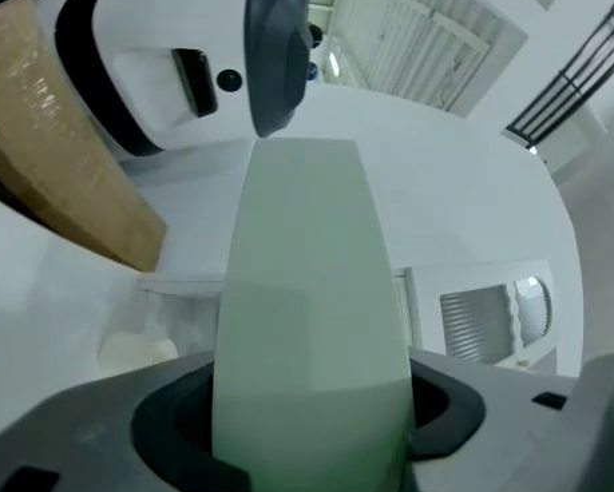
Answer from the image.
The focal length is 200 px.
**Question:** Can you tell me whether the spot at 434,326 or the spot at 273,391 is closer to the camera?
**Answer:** The spot at 273,391

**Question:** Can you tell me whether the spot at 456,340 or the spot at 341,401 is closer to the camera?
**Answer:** The spot at 341,401

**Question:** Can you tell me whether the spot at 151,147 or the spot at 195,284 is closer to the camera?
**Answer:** The spot at 195,284

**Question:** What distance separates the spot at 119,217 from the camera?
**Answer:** Approximately 12.3 inches

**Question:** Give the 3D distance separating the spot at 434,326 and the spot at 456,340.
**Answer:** Approximately 2.8 inches

